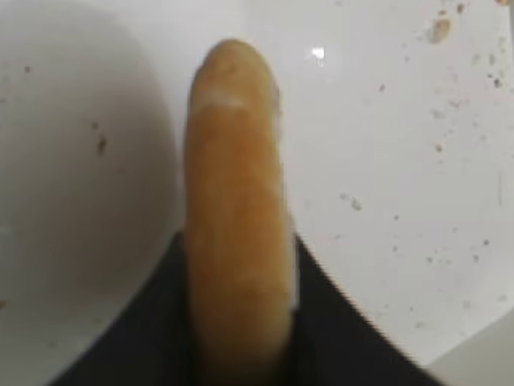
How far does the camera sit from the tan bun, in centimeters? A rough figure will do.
9 centimetres.
